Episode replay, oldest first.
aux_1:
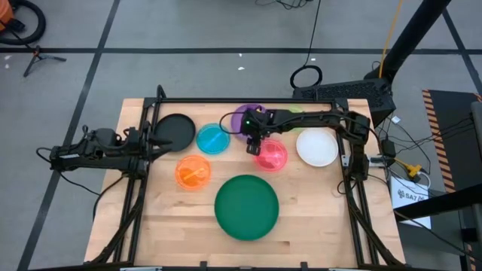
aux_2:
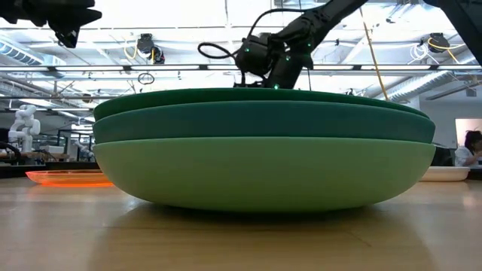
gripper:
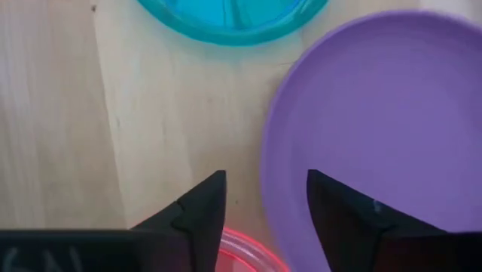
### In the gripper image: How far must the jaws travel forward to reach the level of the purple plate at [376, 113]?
2.5 in

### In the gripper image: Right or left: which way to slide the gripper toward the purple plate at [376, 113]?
right

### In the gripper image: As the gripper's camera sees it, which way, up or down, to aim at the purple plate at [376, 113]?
up

